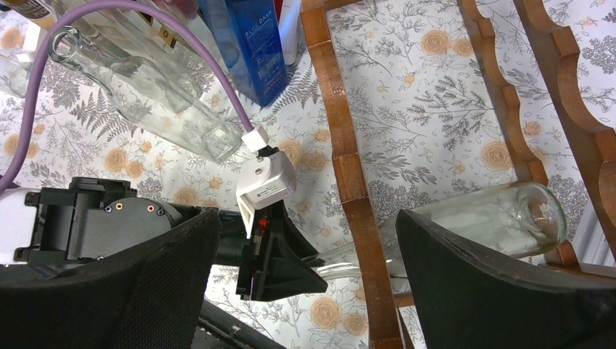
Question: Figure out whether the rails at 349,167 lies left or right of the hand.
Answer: right

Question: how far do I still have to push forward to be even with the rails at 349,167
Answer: approximately 3 centimeters

